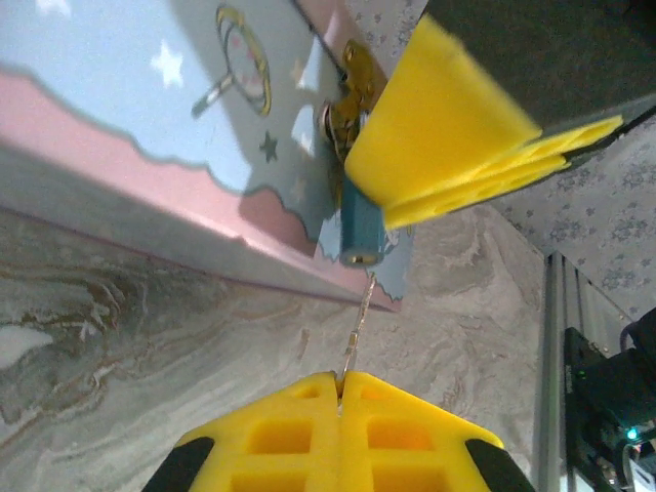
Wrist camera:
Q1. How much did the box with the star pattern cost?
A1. Can't tell from the photo.

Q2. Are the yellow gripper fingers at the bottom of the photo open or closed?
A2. They are closed, with their tips together around a thin metallic object.

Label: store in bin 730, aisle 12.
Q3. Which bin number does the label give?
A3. Bin 730.

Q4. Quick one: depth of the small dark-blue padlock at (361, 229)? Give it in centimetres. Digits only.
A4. 9.4

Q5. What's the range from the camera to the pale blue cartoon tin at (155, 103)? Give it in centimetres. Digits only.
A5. 6.6

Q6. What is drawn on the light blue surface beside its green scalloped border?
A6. The scalloped border is pink, not green, and beside it are stars and a wand-like ring shape.

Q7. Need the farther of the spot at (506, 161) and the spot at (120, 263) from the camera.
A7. spot at (120, 263)

